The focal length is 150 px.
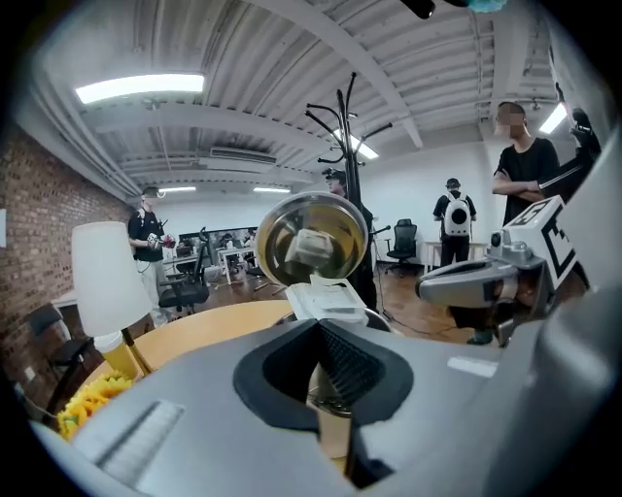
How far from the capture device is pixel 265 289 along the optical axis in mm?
2655

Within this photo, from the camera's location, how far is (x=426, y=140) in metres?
2.18

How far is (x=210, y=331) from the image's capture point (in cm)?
41.6

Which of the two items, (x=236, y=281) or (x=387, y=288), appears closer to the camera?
(x=387, y=288)

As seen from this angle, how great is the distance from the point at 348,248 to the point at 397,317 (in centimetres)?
185.0

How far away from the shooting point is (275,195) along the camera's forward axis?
15.378 feet

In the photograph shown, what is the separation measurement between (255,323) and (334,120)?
9.909 feet

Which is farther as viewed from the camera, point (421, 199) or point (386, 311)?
point (421, 199)

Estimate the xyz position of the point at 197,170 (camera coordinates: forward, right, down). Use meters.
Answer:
(2.454, -2.502, -1.657)

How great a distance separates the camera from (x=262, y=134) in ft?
6.39

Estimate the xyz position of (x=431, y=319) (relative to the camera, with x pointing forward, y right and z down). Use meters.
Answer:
(1.320, 1.359, 0.842)

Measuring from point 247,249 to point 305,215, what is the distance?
3488 millimetres

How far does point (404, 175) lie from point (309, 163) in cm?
239.6

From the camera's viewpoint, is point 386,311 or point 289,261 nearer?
point 289,261

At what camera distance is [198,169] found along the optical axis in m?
2.44

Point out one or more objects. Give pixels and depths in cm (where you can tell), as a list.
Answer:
- shiny lid [311,238]: 14.6 cm
- tea bag [327,299]

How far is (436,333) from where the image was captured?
111.2 centimetres

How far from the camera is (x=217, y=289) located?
268.3 cm
